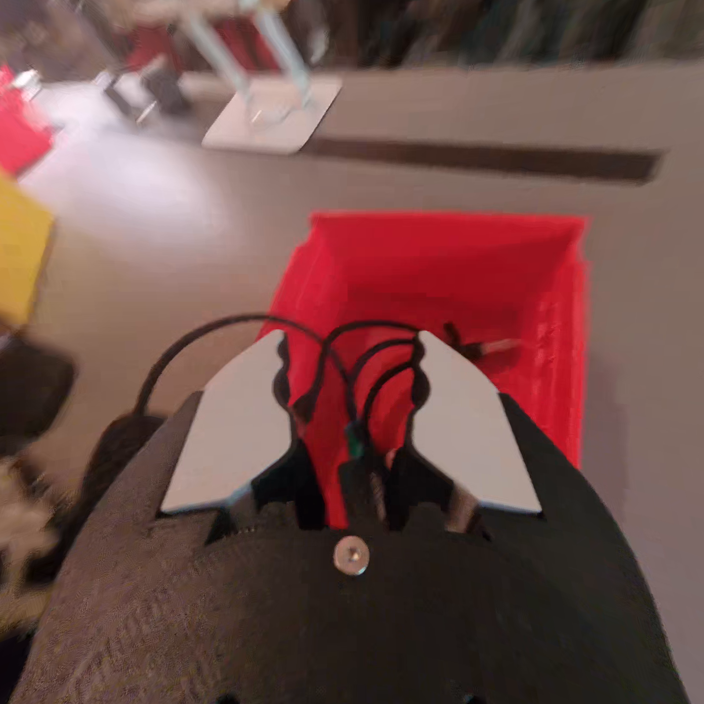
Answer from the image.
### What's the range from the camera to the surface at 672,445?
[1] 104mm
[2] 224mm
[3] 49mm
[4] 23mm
2

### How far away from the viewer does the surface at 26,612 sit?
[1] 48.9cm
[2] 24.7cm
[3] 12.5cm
2

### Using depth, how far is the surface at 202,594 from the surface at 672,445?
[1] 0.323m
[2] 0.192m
1

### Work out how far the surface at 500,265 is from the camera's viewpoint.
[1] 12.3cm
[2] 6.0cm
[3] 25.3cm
3

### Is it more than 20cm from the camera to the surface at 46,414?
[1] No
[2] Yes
2

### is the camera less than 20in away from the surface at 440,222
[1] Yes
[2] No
1

